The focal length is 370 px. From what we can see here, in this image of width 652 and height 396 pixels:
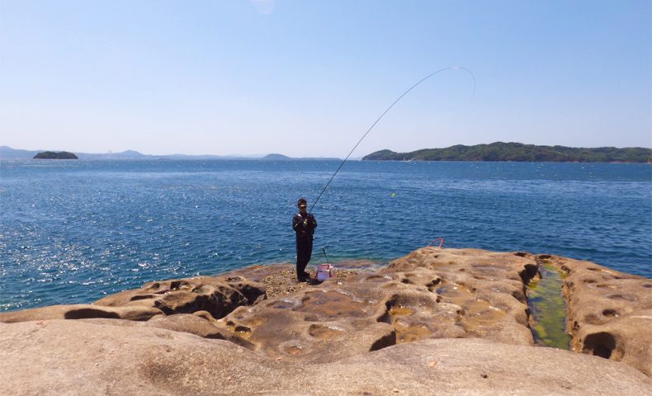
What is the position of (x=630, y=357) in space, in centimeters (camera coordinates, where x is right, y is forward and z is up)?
(616, 743, -324)

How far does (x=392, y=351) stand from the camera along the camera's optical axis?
628cm

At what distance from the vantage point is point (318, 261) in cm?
2375

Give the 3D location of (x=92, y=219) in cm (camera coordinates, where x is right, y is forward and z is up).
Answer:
(-2350, 3694, -220)

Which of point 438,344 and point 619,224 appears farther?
point 619,224

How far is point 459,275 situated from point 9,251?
94.9 ft

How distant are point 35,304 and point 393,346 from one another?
715 inches

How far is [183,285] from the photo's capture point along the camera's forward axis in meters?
14.0

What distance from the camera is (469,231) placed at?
3359 cm

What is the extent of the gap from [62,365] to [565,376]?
683cm

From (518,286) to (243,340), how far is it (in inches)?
407

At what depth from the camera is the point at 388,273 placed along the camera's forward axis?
15516 mm

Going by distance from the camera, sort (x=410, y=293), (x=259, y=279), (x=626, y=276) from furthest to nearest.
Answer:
(x=259, y=279), (x=626, y=276), (x=410, y=293)

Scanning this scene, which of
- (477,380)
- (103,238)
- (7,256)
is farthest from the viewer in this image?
(103,238)

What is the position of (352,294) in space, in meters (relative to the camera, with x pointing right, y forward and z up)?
(0.90, 12.33, -3.23)

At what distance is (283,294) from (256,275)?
452 cm

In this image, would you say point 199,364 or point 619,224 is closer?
point 199,364

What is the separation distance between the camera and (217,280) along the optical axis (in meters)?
15.5

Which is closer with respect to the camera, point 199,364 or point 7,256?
point 199,364

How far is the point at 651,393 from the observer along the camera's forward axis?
4.99 meters

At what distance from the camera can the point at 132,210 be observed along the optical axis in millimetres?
42969

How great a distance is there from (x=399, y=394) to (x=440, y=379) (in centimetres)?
83

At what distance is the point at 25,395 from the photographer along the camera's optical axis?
12.9 ft
